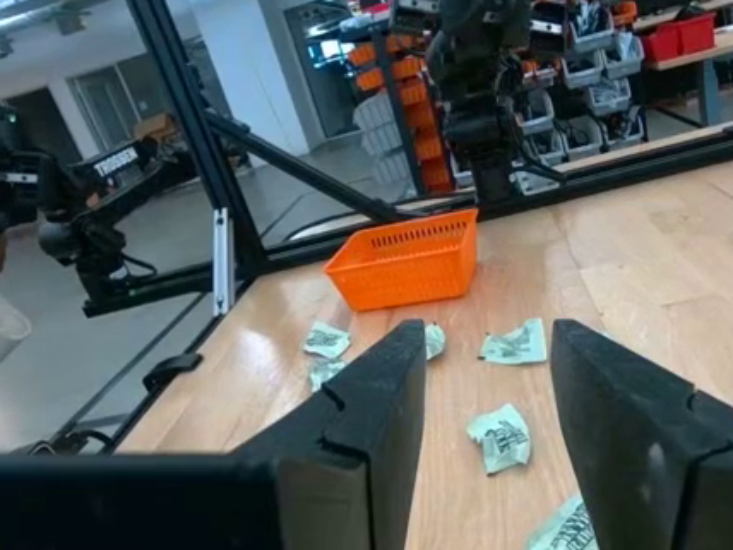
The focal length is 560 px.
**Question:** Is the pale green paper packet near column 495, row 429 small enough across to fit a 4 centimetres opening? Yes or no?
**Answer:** Yes

